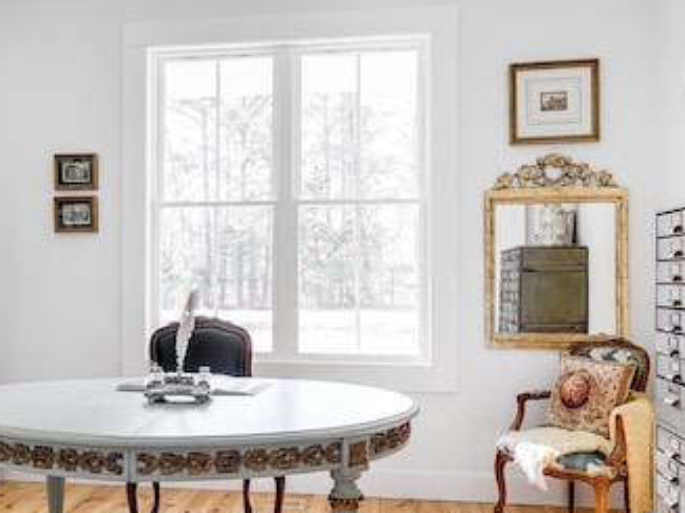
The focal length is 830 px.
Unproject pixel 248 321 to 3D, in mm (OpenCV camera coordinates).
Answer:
(-533, 365, 4648)

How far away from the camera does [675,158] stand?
425cm

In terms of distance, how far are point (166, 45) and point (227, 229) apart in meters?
1.11

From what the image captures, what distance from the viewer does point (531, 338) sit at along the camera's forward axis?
450 cm

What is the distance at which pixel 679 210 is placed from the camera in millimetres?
2768

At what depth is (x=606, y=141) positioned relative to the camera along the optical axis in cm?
452

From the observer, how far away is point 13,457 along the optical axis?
7.19ft

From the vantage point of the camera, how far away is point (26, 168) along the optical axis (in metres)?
4.69

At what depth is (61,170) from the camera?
4661 mm

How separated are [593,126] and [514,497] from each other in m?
1.96

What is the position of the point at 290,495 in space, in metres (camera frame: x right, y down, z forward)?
(-0.29, 1.29, 4.51)

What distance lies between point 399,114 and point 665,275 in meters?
2.10

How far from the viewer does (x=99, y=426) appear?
223cm

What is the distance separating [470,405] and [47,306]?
243 cm

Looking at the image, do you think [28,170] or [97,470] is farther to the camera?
[28,170]

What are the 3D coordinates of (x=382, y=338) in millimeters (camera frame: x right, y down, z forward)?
(207, 446, 4619)

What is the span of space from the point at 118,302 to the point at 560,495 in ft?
8.44

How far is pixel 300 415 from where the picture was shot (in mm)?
2437

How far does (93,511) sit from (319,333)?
4.98ft

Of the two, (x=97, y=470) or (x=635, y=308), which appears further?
(x=635, y=308)

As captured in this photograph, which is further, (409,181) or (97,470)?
(409,181)
